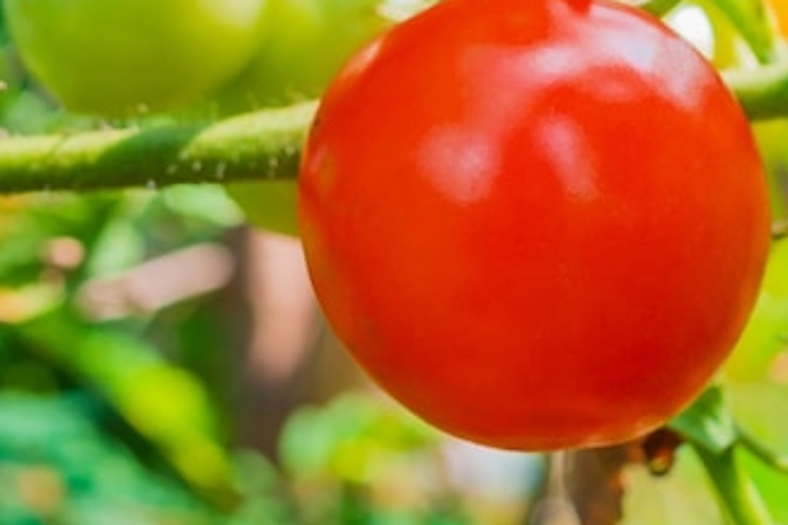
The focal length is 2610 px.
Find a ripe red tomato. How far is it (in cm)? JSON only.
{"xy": [535, 218], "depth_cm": 31.5}
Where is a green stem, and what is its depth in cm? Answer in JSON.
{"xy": [288, 129], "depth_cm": 35.3}
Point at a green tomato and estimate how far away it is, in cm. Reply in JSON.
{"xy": [317, 30], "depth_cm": 41.0}
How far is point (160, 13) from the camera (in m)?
0.400
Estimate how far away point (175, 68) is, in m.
0.403
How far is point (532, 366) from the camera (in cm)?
31.5
